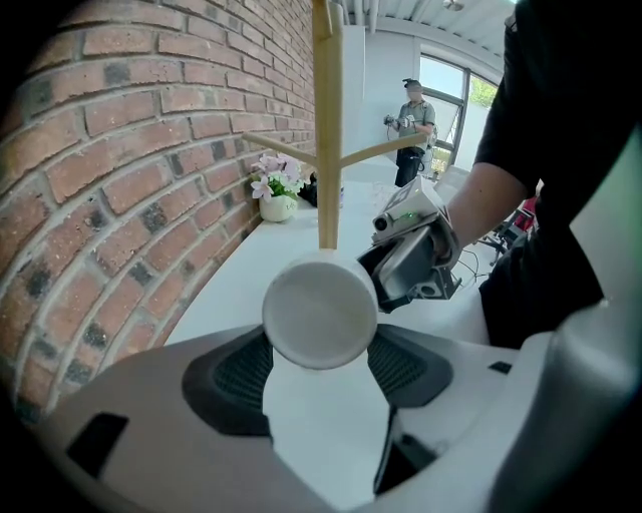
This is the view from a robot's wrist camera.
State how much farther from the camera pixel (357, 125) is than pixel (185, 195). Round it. Something like 87 centimeters.
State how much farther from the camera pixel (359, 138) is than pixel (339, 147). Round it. Something like 105 centimeters.
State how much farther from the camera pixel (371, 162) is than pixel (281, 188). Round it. Something like 80 centimeters.
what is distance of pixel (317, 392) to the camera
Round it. Somewhere near 16 centimeters.
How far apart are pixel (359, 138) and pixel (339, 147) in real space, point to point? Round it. About 145 centimeters, straight-line.
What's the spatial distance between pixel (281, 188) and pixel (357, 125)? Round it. Somewhere around 126 centimeters.
